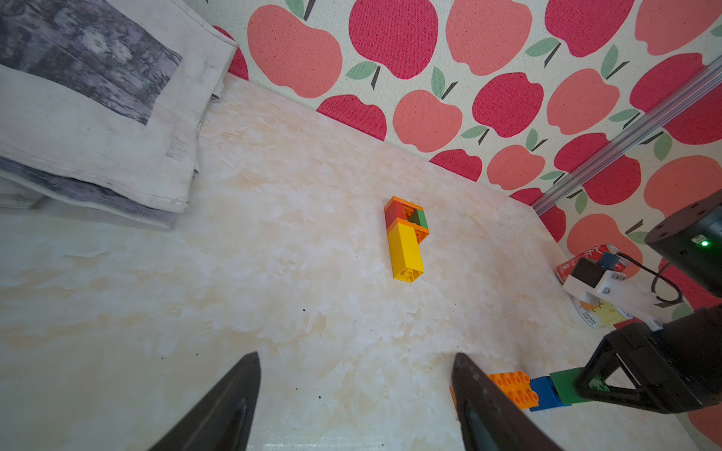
### Moving sideways at a steady speed, the blue brick at x=542, y=386 would exit the picture slowest by heading which way, left or right?
left

### If the blue brick at x=542, y=386 were turned to face the yellow brick at x=407, y=265, would it be facing to the right or left in the photo?
left

